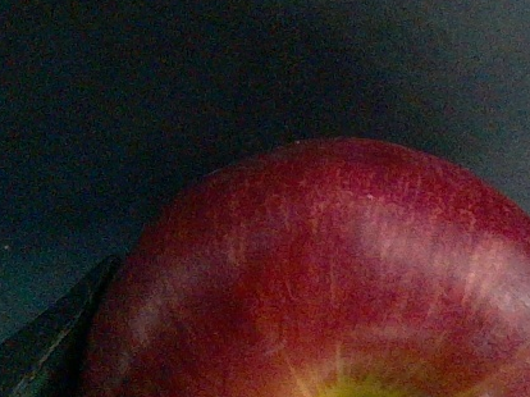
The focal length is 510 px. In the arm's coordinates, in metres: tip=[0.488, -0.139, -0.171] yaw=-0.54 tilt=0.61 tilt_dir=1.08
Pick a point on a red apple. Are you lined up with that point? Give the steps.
Red apple: at (348, 258)
Spot straight below the gripper: (324, 275)
Error right in the image ~ 0.000 m
Error up in the image ~ 0.007 m
Image right, in the arm's axes = (cos(yaw), sin(yaw)) = (cos(-0.54), sin(-0.54)) = (0.858, -0.514)
Image up, in the arm's axes = (-sin(yaw), cos(yaw)) = (0.514, 0.858)
Move = error right * image right + error up * image up = 0.000 * (0.858, -0.514) + 0.007 * (0.514, 0.858) = (0.004, 0.006) m
Goal = tip + move = (0.488, -0.139) + (0.004, 0.006) = (0.492, -0.133) m
Length of the move = sqrt(0.004**2 + 0.006**2) = 0.007 m
Lined up (within 0.02 m)? 0.007 < 0.02, so yes
